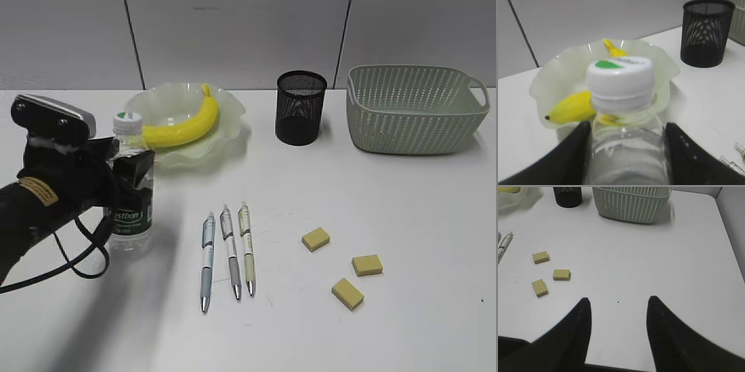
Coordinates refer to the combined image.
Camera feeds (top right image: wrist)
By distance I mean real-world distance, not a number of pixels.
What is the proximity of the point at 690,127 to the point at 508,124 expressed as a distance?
265 mm

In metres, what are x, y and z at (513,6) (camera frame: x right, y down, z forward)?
(-0.191, -0.153, 0.351)

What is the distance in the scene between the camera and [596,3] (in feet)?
1.33

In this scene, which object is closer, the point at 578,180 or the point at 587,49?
the point at 578,180

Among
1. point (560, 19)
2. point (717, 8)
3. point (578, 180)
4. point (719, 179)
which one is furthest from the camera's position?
point (560, 19)

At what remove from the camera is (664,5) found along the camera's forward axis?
0.47 m

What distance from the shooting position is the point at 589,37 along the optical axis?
44.0cm

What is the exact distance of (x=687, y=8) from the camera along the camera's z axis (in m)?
0.35

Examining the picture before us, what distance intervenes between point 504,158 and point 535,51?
0.745 ft

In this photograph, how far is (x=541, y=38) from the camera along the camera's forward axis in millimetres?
402

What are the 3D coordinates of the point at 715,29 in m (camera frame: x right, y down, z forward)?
(0.151, -0.102, 0.319)

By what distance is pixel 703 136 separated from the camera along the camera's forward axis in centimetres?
25.0

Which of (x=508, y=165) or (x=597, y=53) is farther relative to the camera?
(x=597, y=53)

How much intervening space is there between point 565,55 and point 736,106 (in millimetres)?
281

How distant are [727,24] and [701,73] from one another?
8.7cm

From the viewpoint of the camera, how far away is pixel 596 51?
0.37m

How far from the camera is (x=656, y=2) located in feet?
1.50
